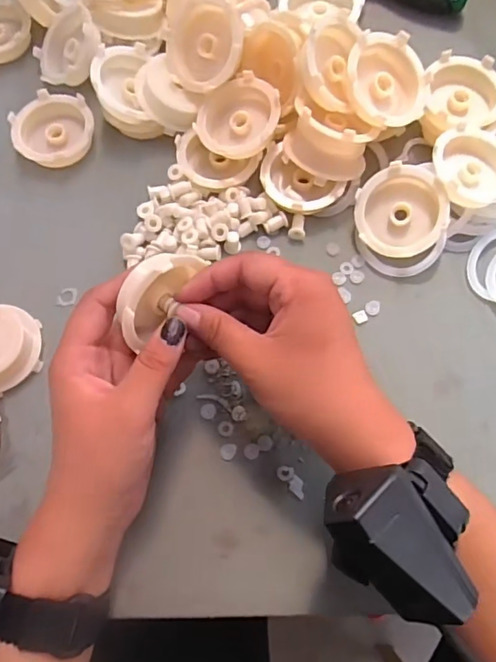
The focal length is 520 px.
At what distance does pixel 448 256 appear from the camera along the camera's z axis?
0.350 metres

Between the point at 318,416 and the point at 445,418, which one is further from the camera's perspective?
the point at 445,418

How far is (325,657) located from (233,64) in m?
0.835

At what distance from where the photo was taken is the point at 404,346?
329mm

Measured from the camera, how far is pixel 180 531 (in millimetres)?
298

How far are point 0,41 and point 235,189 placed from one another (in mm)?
239

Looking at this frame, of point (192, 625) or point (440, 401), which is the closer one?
point (440, 401)

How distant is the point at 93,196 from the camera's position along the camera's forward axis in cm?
39.1

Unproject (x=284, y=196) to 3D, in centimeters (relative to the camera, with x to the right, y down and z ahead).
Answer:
(2.5, -9.1, 35.7)

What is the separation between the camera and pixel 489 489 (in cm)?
29.9

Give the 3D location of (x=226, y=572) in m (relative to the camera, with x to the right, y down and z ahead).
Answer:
(-0.012, 0.136, 0.289)

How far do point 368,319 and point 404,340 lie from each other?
0.026 m

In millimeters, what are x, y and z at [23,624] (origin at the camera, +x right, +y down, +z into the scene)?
(-102, 133, 235)

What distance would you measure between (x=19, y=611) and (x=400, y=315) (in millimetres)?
264

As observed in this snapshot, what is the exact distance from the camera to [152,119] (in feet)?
1.242

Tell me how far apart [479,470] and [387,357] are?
86mm

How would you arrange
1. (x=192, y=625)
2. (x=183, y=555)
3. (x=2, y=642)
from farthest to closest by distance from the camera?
(x=192, y=625), (x=183, y=555), (x=2, y=642)

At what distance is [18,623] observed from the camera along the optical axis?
0.768 feet

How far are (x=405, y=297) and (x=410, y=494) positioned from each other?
170mm

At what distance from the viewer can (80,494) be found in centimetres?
24.6

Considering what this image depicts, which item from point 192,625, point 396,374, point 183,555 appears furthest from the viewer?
point 192,625

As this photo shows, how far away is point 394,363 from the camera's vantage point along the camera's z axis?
32.8 cm

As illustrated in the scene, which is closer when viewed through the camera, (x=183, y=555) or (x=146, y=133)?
(x=183, y=555)
